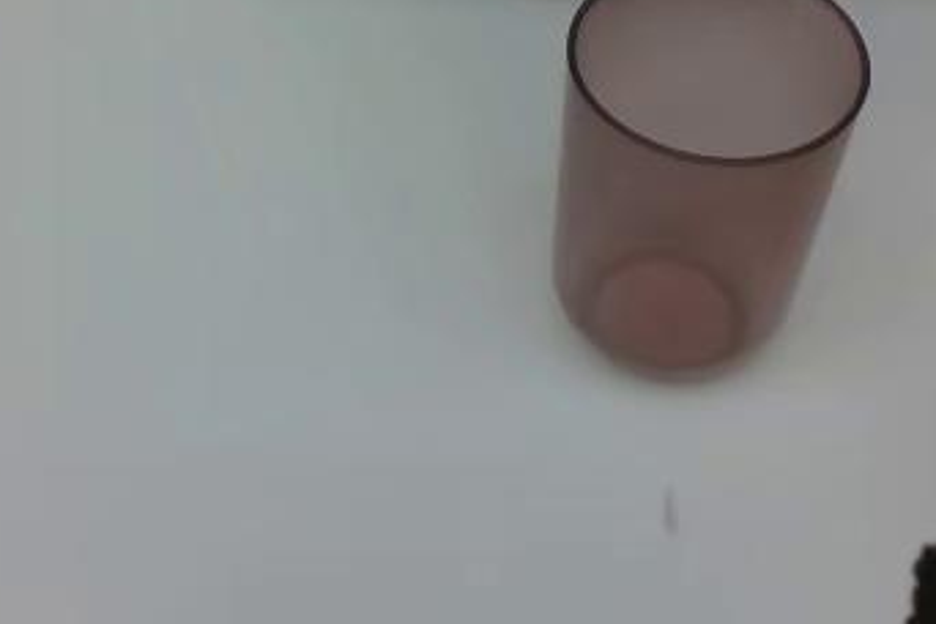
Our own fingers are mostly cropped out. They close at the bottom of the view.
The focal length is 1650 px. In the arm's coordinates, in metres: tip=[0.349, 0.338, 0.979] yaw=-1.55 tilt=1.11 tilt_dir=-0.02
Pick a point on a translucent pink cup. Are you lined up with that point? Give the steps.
Translucent pink cup: at (718, 75)
Spot straight below the gripper: below the picture
Error right in the picture: about 0.098 m
Error up in the picture: about 0.228 m
Picture right, in the arm's axes = (cos(yaw), sin(yaw)) = (cos(-1.55), sin(-1.55)) = (0.021, -1.000)
Picture up, in the arm's axes = (-sin(yaw), cos(yaw)) = (1.000, 0.021)
Move = error right * picture right + error up * picture up = 0.098 * (0.021, -1.000) + 0.228 * (1.000, 0.021) = (0.230, -0.093) m
Goal = tip + move = (0.349, 0.338) + (0.230, -0.093) = (0.579, 0.245) m
Length of the move = sqrt(0.230^2 + (-0.093)^2) = 0.248 m
Lined up (within 0.02 m)? 0.248 >= 0.02, so no
